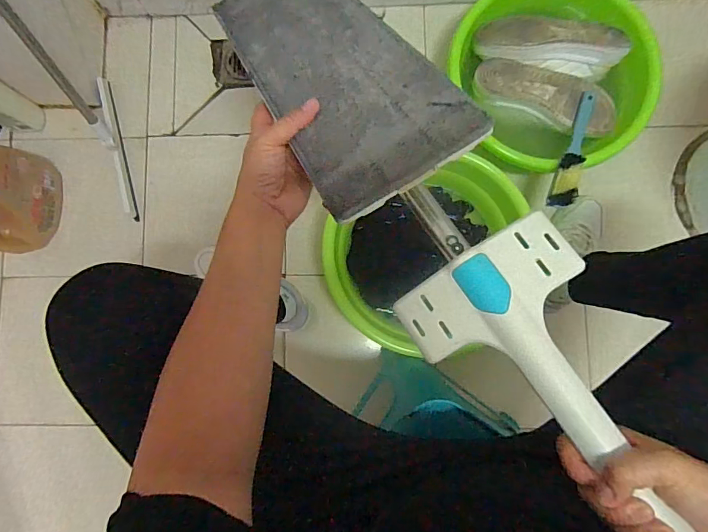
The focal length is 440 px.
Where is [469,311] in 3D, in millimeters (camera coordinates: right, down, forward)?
(104, 40, 412)

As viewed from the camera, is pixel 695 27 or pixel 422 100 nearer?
pixel 422 100

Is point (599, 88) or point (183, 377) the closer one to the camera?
point (183, 377)

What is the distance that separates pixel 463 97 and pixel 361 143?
0.09m

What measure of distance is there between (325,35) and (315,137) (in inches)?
5.51

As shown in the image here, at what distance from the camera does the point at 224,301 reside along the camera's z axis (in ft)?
1.25

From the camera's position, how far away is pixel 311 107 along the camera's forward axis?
410mm

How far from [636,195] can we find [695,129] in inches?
7.31

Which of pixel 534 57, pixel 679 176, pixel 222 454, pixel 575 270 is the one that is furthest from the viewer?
pixel 679 176

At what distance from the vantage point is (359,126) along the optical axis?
0.39 m

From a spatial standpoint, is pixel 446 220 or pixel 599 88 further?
pixel 599 88

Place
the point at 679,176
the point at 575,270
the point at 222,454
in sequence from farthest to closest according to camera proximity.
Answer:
the point at 679,176 > the point at 575,270 > the point at 222,454

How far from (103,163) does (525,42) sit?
0.85 metres

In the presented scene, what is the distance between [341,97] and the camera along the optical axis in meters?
0.41

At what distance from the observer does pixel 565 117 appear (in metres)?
0.82

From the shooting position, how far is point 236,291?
38.4cm

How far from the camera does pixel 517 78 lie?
0.81m

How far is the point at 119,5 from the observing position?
2.874ft

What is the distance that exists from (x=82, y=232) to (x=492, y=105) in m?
0.87

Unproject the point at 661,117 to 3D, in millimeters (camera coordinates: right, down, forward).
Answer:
(651, -318, 974)

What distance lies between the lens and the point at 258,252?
39.7cm

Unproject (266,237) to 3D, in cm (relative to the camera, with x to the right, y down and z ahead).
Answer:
(-8.1, -2.7, 40.3)
